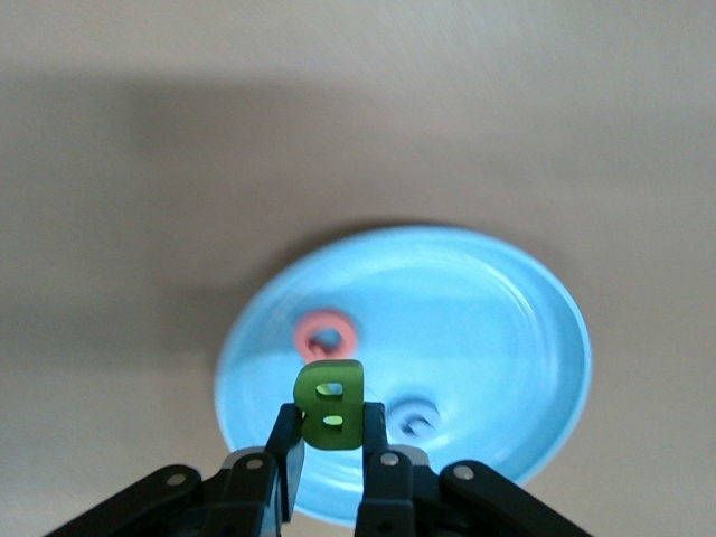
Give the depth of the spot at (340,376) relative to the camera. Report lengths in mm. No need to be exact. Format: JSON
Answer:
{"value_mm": 146}
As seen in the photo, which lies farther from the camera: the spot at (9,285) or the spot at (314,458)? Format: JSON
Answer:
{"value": "spot at (314,458)"}
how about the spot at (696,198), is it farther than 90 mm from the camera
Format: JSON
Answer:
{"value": true}
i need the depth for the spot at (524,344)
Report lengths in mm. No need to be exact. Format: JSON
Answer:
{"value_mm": 234}
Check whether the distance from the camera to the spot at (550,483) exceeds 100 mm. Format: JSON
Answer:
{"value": true}
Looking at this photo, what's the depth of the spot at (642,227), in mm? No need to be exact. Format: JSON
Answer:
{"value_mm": 223}
